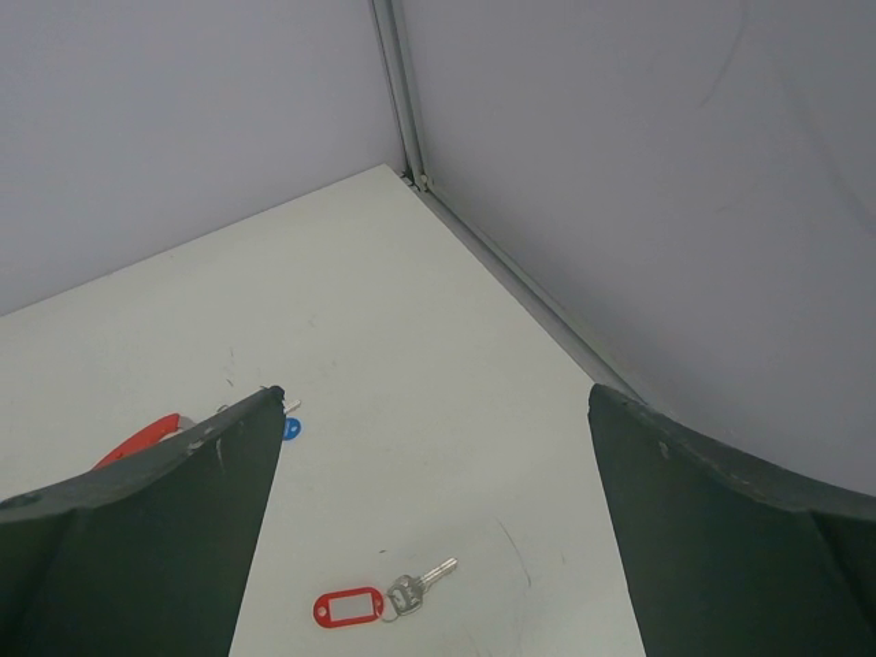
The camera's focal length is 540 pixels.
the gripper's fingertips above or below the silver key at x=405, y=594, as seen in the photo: above
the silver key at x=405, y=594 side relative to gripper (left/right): left
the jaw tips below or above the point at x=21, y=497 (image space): above
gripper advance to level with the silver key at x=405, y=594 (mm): 12
